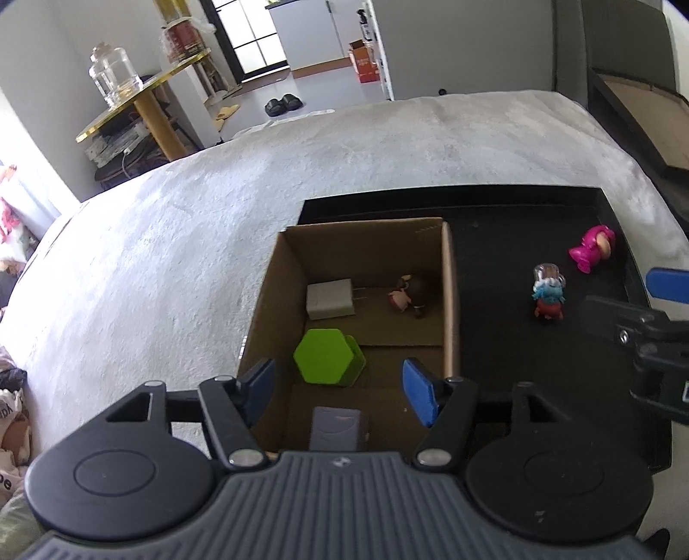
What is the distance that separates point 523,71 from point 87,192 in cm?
220.8

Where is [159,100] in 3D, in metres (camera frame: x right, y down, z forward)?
(-0.839, -0.876, 1.140)

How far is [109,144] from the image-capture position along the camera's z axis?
1.155 meters

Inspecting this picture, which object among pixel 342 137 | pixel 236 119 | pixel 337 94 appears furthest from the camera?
pixel 236 119

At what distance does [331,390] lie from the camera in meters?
0.270

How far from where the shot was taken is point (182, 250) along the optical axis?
468 millimetres

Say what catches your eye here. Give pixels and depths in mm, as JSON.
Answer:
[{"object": "black tray", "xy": [508, 241], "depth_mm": 316}, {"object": "white-covered bed", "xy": [215, 241], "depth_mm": 453}, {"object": "white charger", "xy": [330, 298], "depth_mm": 300}, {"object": "grey block", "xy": [337, 429], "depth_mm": 210}, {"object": "cardboard box", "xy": [448, 302], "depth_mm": 202}, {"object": "green hexagonal block", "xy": [327, 356], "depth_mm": 241}]

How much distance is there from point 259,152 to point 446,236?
0.506 meters

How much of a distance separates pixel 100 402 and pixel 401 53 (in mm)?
1580

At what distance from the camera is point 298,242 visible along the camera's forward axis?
0.928ft

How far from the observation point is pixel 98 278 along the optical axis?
1.696ft

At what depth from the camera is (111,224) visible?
0.643 m

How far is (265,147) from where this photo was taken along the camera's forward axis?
0.608m

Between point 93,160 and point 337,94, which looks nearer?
point 93,160

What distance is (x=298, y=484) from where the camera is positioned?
0.171 feet

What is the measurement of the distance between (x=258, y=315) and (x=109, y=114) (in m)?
0.811

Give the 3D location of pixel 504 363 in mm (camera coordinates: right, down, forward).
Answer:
(144, 66, 250)

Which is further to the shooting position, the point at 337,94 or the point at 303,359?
the point at 337,94
